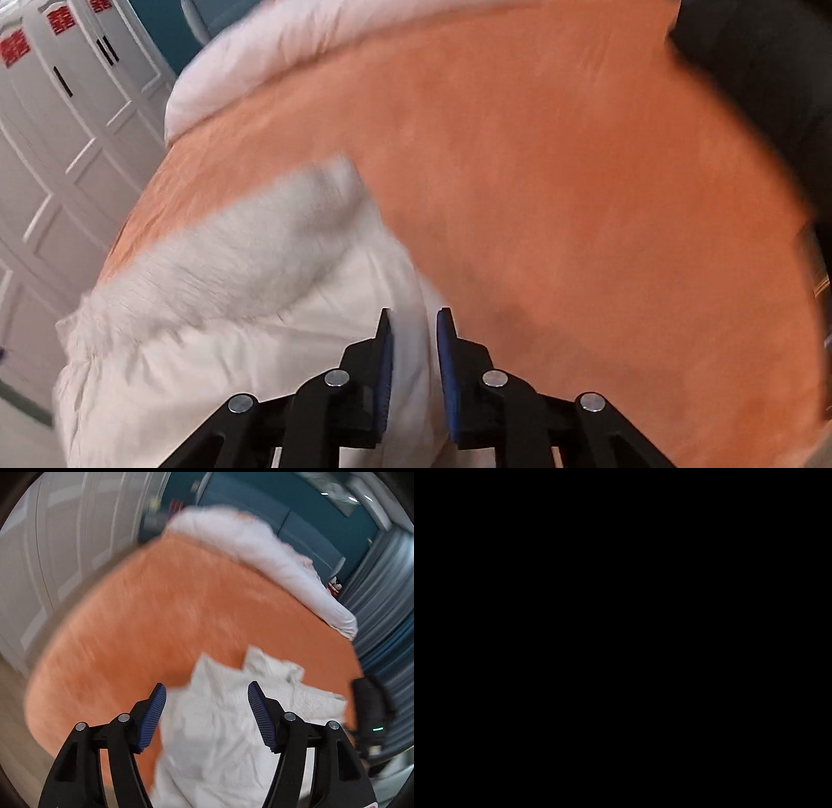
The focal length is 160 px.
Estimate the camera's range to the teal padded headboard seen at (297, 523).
115.4cm.
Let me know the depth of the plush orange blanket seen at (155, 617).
41.1cm.
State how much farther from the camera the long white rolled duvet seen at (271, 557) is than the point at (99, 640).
49.3cm.
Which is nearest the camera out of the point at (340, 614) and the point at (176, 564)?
The point at (176, 564).
